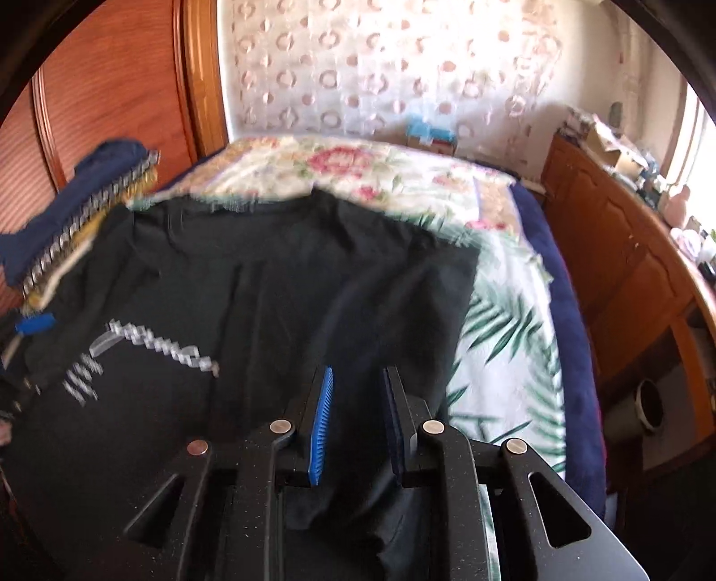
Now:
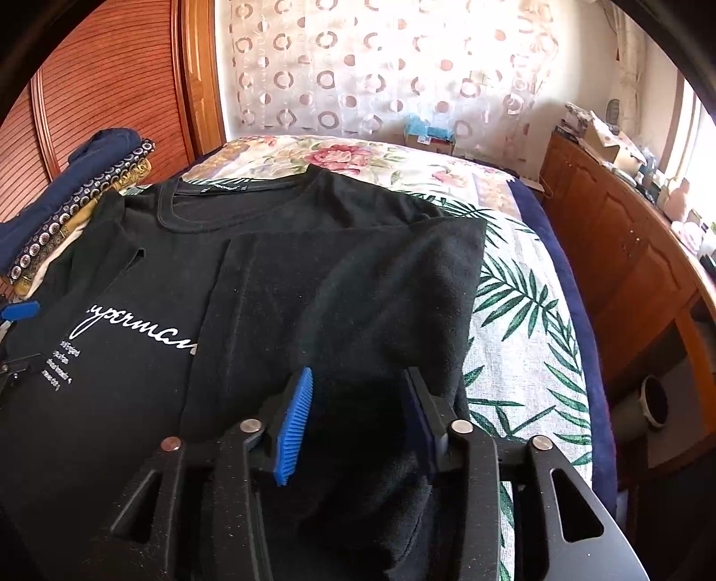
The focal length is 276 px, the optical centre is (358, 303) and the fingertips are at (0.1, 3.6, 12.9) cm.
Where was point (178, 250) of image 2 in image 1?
[192, 272]
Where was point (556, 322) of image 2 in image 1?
[537, 344]
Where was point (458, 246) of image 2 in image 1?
[451, 275]
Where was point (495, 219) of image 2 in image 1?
[488, 243]
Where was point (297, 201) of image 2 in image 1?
[302, 224]
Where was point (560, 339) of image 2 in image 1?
[540, 361]
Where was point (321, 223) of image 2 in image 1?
[325, 246]
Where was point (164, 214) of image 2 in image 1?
[175, 235]
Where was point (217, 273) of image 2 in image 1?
[232, 296]
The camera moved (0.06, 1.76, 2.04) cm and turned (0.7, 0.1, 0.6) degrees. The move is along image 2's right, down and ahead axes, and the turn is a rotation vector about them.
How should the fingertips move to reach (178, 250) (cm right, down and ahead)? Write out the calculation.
In image 1: (192, 272)
Lens distortion: too large to triangulate
Depth ≈ 17.1 cm
Right of the camera ≈ -13.4 cm
Down from the camera ≈ -3.9 cm
From the fingertips = (right, down, depth) − fingertips = (-13.4, -3.9, 17.1) − (0.1, 3.6, 12.9) = (-13.5, -7.5, 4.2) cm
Between the fingers? no
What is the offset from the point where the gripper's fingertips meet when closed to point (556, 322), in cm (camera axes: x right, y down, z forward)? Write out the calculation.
In image 1: (537, 344)
Lens distortion: too large to triangulate
Depth ≈ 15.0 cm
Right of the camera ≈ 13.2 cm
Down from the camera ≈ 1.2 cm
From the fingertips = (right, down, depth) − fingertips = (13.2, 1.2, 15.0) − (0.1, 3.6, 12.9) = (13.1, -2.4, 2.1) cm
Between the fingers? no
